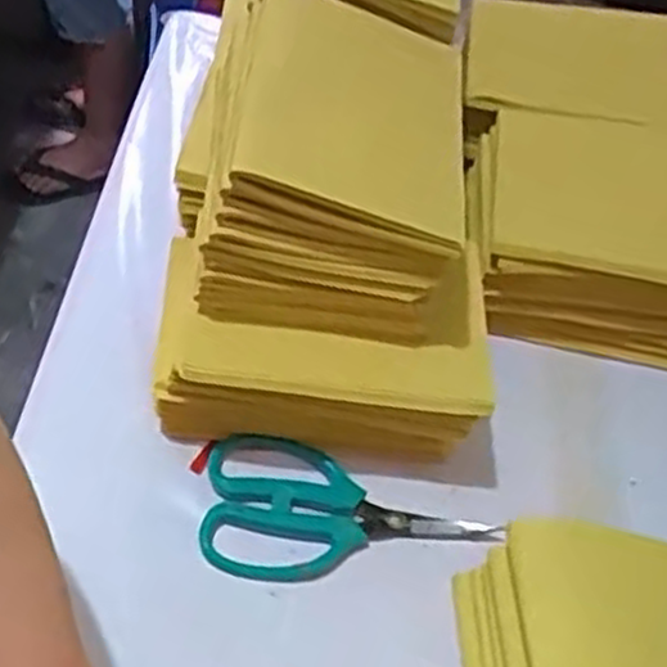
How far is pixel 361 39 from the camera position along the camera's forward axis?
0.565m

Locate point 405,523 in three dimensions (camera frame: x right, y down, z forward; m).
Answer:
(0.037, 0.102, 0.519)

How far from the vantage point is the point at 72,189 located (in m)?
1.893

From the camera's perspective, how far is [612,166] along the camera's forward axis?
68.6cm

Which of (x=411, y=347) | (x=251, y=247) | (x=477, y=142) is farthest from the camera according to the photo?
(x=477, y=142)

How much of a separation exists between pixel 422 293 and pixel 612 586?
0.163 metres

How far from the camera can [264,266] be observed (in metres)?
0.477

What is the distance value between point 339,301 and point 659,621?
0.691 ft

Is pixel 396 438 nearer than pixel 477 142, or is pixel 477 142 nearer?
pixel 396 438

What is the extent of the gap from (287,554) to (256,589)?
2.5 centimetres

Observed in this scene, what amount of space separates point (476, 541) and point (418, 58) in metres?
0.270

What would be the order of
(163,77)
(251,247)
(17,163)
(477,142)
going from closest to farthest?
(251,247) → (477,142) → (163,77) → (17,163)

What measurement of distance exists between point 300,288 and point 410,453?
0.382 feet

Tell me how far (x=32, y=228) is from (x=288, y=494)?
1.444 meters

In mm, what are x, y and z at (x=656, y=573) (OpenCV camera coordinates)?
(149, 113, 470)

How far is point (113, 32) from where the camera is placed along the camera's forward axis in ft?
5.766

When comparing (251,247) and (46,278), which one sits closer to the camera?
(251,247)

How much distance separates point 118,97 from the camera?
5.930ft

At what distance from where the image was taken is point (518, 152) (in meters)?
0.700

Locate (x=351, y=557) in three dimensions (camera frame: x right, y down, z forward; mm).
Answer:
(8, 116, 498)

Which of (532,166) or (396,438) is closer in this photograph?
(396,438)

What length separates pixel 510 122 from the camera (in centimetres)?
68.1

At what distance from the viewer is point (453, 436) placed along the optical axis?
20.30 inches
